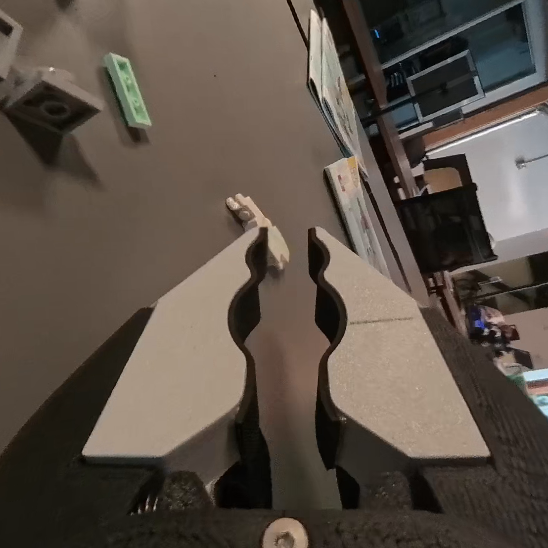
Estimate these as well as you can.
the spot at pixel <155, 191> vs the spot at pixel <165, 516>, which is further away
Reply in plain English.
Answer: Of the spot at pixel <155, 191> and the spot at pixel <165, 516>, the more remote from the camera is the spot at pixel <155, 191>.
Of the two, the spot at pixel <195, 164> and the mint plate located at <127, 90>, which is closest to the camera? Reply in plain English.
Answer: The spot at pixel <195, 164> and the mint plate located at <127, 90> differ in depth, and the closer of them is the mint plate located at <127, 90>.
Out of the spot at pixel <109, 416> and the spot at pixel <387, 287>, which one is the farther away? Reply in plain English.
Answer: Comparing the spot at pixel <387, 287> and the spot at pixel <109, 416>, the more distant object is the spot at pixel <387, 287>.
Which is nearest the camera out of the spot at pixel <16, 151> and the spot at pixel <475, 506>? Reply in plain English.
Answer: Between the spot at pixel <16, 151> and the spot at pixel <475, 506>, the one closer to the camera is the spot at pixel <475, 506>.
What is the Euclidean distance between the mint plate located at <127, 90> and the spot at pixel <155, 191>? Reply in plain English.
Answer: Taking depth into account, the mint plate located at <127, 90> and the spot at pixel <155, 191> are 1.4 in apart.
